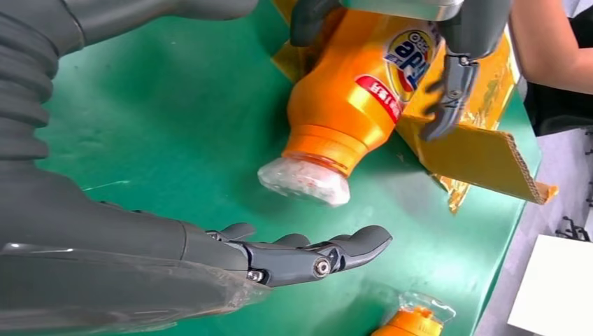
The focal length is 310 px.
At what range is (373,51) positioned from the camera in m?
0.143

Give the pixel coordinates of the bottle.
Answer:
[350, 91]
